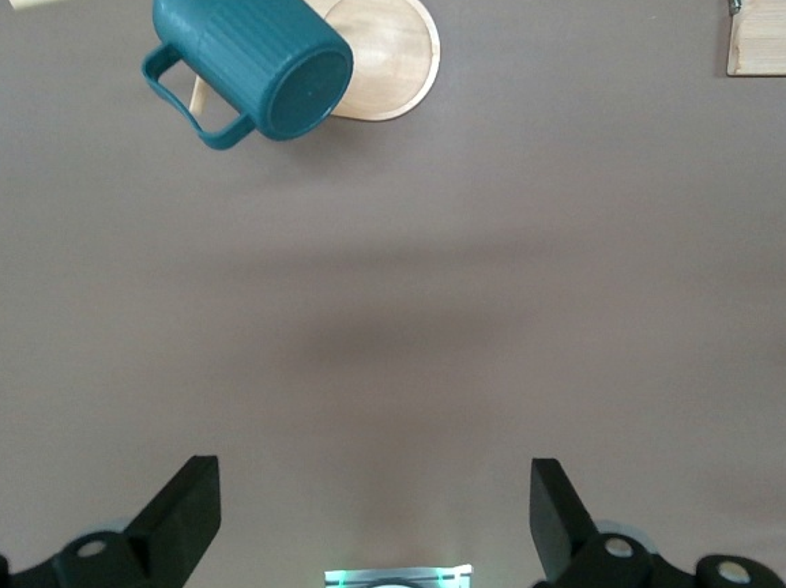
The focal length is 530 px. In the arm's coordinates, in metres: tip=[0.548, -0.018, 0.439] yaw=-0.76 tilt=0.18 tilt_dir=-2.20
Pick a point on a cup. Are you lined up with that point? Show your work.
Cup: pixel (226, 17)
Where the gripper would land: (392, 219)
Offset right in the picture ~ -0.083 m
Offset up in the picture ~ 0.163 m
Picture right, in the arm's axes = (cos(yaw), sin(yaw)) = (cos(-0.76), sin(-0.76)) = (0.725, -0.689)
Picture up, in the arm's axes = (-sin(yaw), cos(yaw)) = (0.689, 0.725)
Move = offset right * picture right + offset up * picture up = -0.083 * (0.725, -0.689) + 0.163 * (0.689, 0.725) = (0.052, 0.175) m
Target = tip + move = (0.548, -0.018) + (0.052, 0.175) = (0.600, 0.157) m
Distance to move = sqrt(0.052**2 + 0.175**2) = 0.183 m
Lined up (within 0.02 m)? 0.183 >= 0.02, so no
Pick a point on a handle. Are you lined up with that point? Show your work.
Handle: pixel (164, 57)
Where the gripper would land: (392, 219)
Offset right in the picture ~ -0.134 m
Offset up in the picture ~ 0.146 m
Picture right, in the arm's axes = (cos(yaw), sin(yaw)) = (cos(-0.76), sin(-0.76)) = (0.725, -0.689)
Picture up, in the arm's axes = (-sin(yaw), cos(yaw)) = (0.689, 0.725)
Move = offset right * picture right + offset up * picture up = -0.134 * (0.725, -0.689) + 0.146 * (0.689, 0.725) = (0.003, 0.198) m
Target = tip + move = (0.548, -0.018) + (0.003, 0.198) = (0.551, 0.180) m
Distance to move = sqrt(0.003**2 + 0.198**2) = 0.198 m
Lined up (within 0.02 m)? 0.198 >= 0.02, so no
